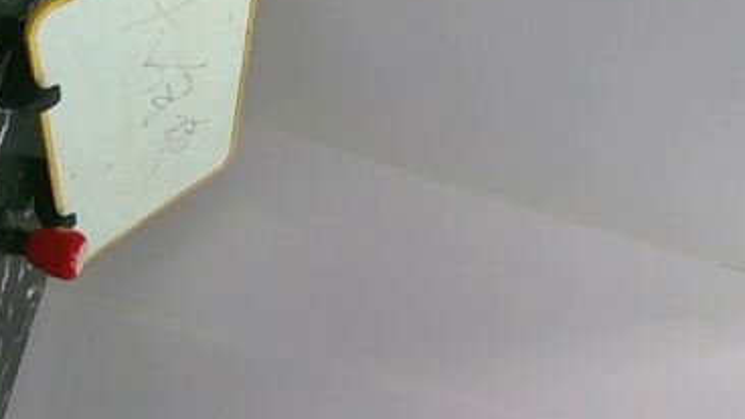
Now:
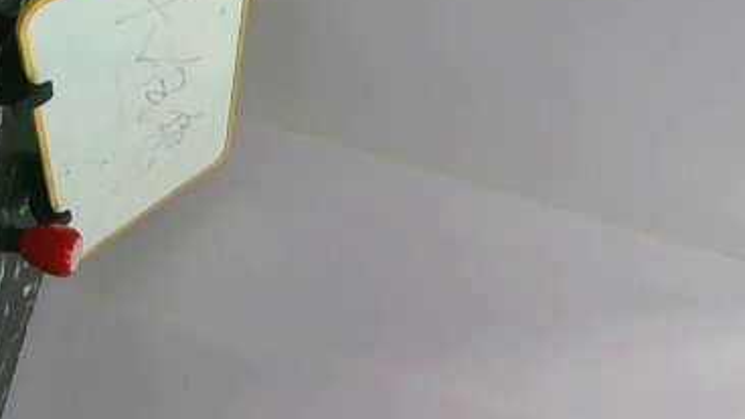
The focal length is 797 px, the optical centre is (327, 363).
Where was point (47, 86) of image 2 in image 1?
[55, 90]
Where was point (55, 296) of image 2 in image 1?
[58, 299]
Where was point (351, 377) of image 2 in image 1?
[352, 383]
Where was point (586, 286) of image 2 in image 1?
[587, 295]
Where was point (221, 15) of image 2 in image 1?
[228, 21]
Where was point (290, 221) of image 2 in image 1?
[293, 227]
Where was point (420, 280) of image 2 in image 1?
[422, 287]
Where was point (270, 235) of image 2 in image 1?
[273, 241]
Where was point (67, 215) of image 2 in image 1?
[73, 218]
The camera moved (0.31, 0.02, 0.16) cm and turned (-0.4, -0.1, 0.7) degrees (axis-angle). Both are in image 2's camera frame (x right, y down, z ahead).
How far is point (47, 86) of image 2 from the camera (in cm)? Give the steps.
Same point in image 1: (55, 90)
Lens distortion: small
Without the rotation = (55, 90) rotated by (0.4, 0.1, -0.7) degrees = (53, 87)
Parallax in x = 53 - 47 = 6 px, too small to triangulate
Estimated depth ~ 51.9 cm
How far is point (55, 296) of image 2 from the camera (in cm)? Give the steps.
Same point in image 1: (58, 299)
Lens distortion: small
Without the rotation = (58, 299) rotated by (0.4, 0.1, -0.7) degrees = (59, 297)
Parallax in x = 59 - 55 = 4 px, too small to triangulate
Estimated depth ~ 80.1 cm
